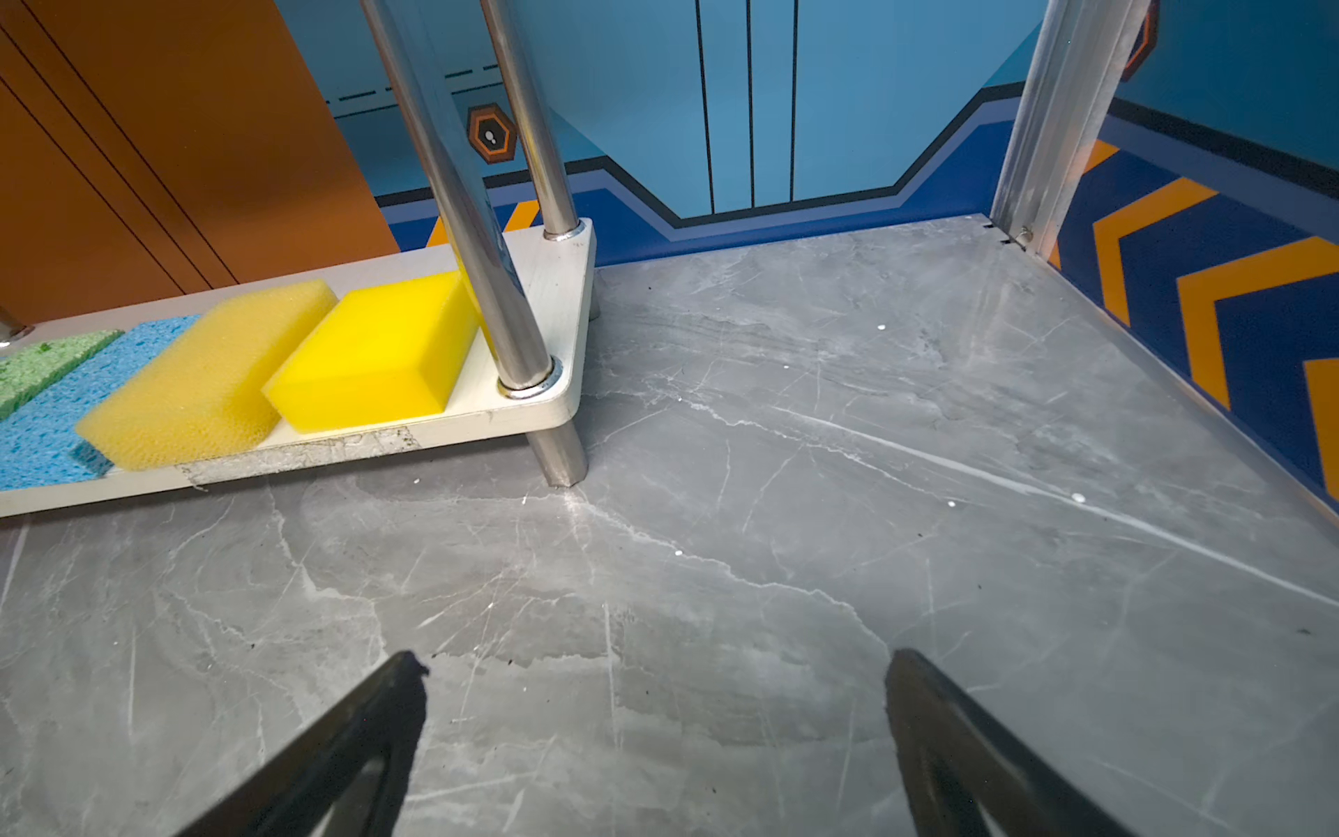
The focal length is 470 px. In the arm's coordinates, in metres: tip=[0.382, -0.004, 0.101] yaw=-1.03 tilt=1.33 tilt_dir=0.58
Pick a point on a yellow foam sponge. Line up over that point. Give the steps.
Yellow foam sponge: at (192, 411)
Going straight down, the gripper lands at: (694, 794)
Offset right in the picture: about -0.201 m
Offset up in the picture: about 0.117 m
Picture right, in the arm's axes = (cos(yaw), sin(yaw)) = (cos(-1.03), sin(-1.03)) = (0.515, -0.857)
Picture up, in the arm's axes = (-sin(yaw), cos(yaw)) = (0.857, 0.515)
Move = offset right * picture right + offset up * picture up = -0.201 * (0.515, -0.857) + 0.117 * (0.857, 0.515) = (-0.003, 0.233) m
Target = tip + move = (0.382, -0.004) + (-0.003, 0.233) = (0.379, 0.229) m
Length of the move = sqrt((-0.003)^2 + 0.233^2) = 0.233 m
Lined up already (within 0.02 m)? 0.233 >= 0.02, so no
